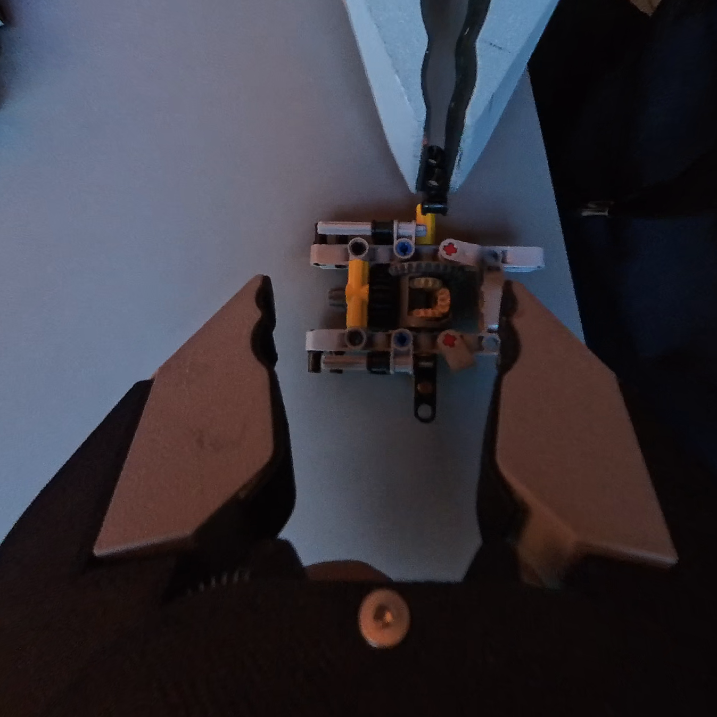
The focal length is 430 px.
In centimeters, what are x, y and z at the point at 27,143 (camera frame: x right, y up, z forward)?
(-12.6, 8.4, 16.7)

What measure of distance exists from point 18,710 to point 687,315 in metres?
0.22

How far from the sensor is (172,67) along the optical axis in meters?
0.17

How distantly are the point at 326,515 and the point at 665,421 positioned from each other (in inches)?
6.13

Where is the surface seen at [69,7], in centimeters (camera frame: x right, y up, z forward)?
(-11.6, 14.2, 16.9)

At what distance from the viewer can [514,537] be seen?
0.07 m

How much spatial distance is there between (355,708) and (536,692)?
19mm

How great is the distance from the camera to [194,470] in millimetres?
75

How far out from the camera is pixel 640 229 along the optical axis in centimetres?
18.4

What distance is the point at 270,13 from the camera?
17.3cm

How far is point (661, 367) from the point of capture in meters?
0.18

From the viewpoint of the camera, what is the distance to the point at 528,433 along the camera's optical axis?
0.08 metres

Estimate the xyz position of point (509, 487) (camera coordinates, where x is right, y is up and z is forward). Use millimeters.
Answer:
(25, -20, 69)

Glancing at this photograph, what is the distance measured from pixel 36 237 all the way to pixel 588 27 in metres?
0.36

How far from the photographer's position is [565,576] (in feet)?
0.21

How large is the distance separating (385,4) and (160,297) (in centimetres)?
12.5

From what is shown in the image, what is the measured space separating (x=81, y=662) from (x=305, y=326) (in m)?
0.12

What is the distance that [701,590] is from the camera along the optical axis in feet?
0.18
